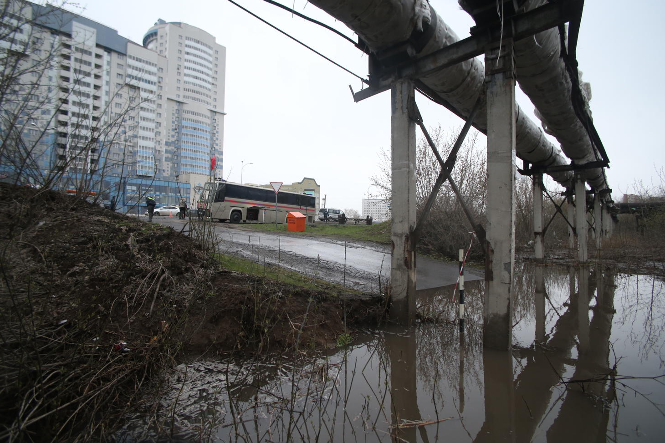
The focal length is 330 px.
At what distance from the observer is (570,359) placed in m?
3.75

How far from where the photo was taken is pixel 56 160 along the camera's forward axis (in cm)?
290

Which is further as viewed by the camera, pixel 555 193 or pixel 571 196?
pixel 555 193

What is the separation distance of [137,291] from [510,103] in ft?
14.9

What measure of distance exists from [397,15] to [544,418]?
4185mm

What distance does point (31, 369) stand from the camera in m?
1.92

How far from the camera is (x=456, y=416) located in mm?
2517

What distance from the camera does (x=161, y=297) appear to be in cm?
337

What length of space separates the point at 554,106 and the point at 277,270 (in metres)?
6.26

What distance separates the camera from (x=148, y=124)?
253 feet

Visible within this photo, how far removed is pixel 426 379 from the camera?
3.15 meters

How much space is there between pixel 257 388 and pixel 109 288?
68.1 inches

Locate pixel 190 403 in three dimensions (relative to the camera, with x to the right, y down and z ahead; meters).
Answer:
(-1.07, 1.37, 2.47)

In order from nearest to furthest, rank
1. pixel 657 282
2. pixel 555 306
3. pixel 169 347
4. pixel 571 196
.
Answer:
pixel 169 347, pixel 555 306, pixel 657 282, pixel 571 196

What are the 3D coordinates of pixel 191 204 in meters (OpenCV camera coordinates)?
(-1.95, -0.23, 4.56)

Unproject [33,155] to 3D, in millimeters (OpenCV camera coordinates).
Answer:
(-2399, -525, 2639)

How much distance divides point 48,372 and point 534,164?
43.1 feet

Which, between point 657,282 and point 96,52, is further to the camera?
point 96,52

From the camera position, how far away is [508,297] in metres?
3.81

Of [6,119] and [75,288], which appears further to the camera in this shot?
[75,288]

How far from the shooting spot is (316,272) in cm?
640

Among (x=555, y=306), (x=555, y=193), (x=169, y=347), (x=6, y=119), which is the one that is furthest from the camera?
(x=555, y=193)

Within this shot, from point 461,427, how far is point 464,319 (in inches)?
120
